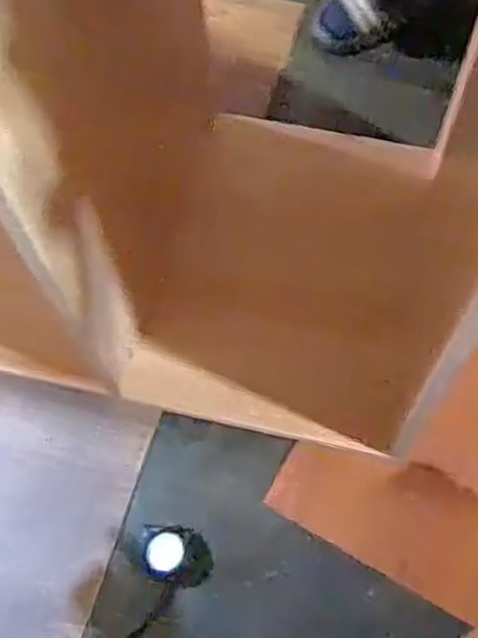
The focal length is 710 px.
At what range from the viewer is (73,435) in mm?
865

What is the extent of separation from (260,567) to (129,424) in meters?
0.232

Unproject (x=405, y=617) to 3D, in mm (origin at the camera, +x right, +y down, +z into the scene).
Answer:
(185, 331, 780)

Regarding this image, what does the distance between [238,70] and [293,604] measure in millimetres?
824

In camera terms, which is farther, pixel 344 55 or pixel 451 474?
pixel 344 55

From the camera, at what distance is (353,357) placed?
2.919 feet

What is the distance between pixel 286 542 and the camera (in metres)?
0.840

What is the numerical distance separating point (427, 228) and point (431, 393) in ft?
0.682

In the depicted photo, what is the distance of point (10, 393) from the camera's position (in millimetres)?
861

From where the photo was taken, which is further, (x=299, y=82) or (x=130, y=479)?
(x=299, y=82)

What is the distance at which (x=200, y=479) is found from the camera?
0.868 metres

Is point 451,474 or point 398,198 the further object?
point 398,198

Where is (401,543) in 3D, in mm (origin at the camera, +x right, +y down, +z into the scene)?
(188, 259, 811)

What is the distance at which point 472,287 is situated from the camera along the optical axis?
84.4 cm

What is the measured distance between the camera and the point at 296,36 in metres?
1.170

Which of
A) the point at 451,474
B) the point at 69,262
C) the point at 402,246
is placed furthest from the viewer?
the point at 402,246

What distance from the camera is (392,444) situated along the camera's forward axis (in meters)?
0.850

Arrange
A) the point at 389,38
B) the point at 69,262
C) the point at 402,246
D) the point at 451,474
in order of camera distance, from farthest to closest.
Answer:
the point at 389,38 > the point at 402,246 > the point at 451,474 > the point at 69,262

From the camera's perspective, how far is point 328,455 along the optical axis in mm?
863

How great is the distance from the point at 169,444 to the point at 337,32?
2.399 ft

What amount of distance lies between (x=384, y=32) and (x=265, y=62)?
20.1 centimetres

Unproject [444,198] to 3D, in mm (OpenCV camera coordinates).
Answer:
(260, -153, 891)

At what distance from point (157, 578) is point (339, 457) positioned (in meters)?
0.256
